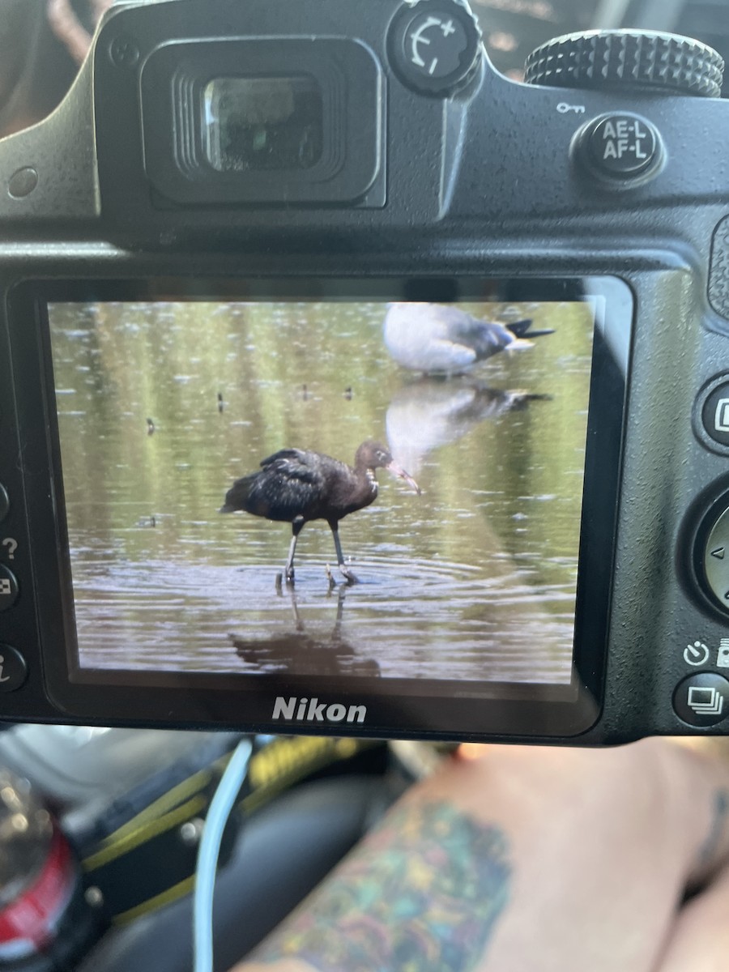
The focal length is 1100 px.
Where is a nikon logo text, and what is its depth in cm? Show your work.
Location: (317, 710)
Endpoints: (273, 706), (365, 714)
Size in the image = sqrt((365 - 273)**2 + (714 - 706)**2) = 92 px
Physical size ~ 1.2 cm
Depth = focal length * physical size / size in the image = 1100 * 1.2 / 92 = 14.3 cm
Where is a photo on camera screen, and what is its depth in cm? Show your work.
Location: (321, 407)
Endpoints: (64, 473), (581, 496)
Size in the image = sqrt((581 - 64)**2 + (496 - 473)**2) = 518 px
Physical size ~ 6.1 cm
Depth = focal length * physical size / size in the image = 1100 * 6.1 / 518 = 13.0 cm
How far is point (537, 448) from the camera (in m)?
0.127
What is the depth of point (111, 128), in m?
0.123
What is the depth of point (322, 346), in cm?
12.7
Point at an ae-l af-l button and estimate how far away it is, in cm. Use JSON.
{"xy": [620, 147], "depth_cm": 11.9}
